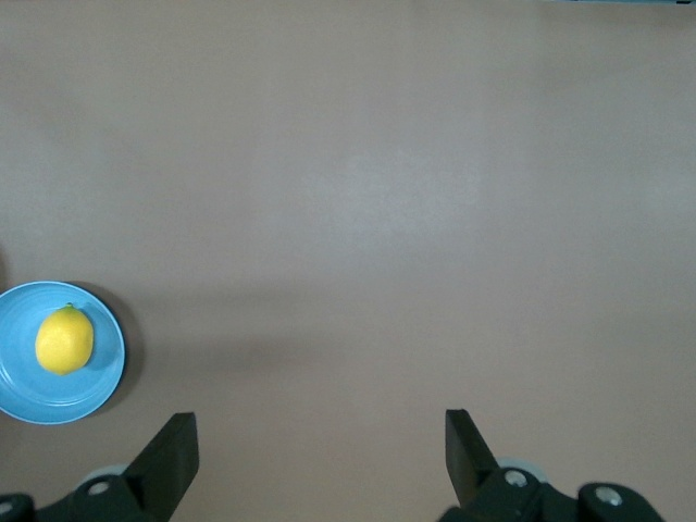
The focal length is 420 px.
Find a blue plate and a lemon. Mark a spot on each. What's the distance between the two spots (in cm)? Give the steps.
Blue plate: at (37, 396), depth ≈ 58.5 cm
Lemon: at (66, 332), depth ≈ 53.5 cm
Gap across the image ≈ 12.4 cm
Depth gap = 58.5 - 53.5 = 5.0 cm
Straight-line distance = √(gap across the image² + depth gap²) = √(12.4² + 5.0²) = 13.4 cm
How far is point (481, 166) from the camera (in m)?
0.62
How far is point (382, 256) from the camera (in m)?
0.62
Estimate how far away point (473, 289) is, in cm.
62.9
